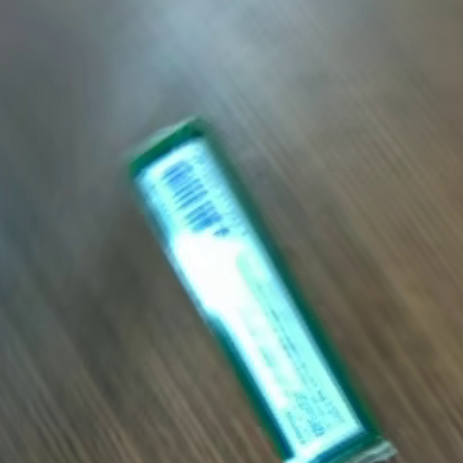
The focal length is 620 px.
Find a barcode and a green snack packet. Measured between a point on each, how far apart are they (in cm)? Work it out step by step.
Barcode: pixel (198, 209), depth: about 15.2 cm
Green snack packet: pixel (329, 441), depth: about 14.4 cm
Gap across the image: about 6.4 cm
Depth gap = 15.2 - 14.4 = 0.8 cm
Straight-line distance = sqrt(gap across the image^2 + depth gap^2) = sqrt(6.4^2 + 0.8^2) = 6.4 cm
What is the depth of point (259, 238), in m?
0.152
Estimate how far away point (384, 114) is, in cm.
19.1
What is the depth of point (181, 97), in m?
0.193
